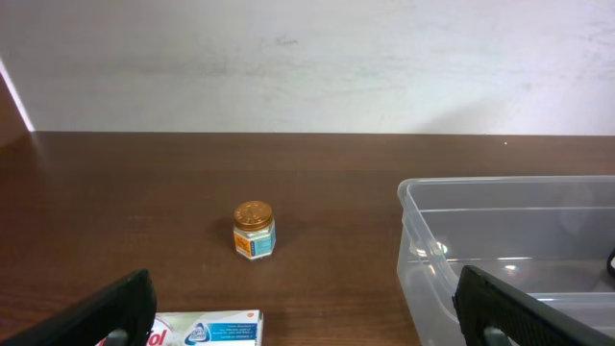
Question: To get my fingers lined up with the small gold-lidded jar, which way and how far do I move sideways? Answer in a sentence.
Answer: The TCP must translate sideways to align with the small gold-lidded jar, by 5.5 centimeters to the left.

